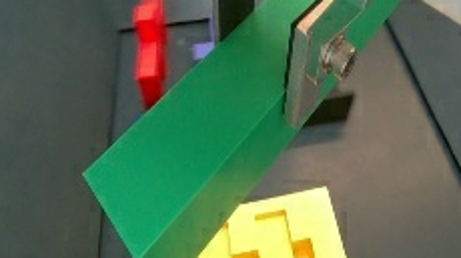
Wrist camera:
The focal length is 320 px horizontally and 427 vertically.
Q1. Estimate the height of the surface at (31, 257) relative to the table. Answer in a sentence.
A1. Its height is 2.7 inches.

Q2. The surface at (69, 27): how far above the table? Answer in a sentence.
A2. It's 2.9 inches up.

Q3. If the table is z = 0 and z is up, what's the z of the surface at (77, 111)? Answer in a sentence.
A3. It's 1.9 inches up.

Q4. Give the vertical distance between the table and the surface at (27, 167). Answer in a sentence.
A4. It's 3.4 inches up.

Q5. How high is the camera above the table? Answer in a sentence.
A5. The camera is at 16.1 inches.

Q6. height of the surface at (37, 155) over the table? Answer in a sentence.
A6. Its height is 3.1 inches.

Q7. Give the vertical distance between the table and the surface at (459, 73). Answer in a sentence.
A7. Its height is 0.0 inches.

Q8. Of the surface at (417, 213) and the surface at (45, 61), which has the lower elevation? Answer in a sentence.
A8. It's the surface at (417, 213).

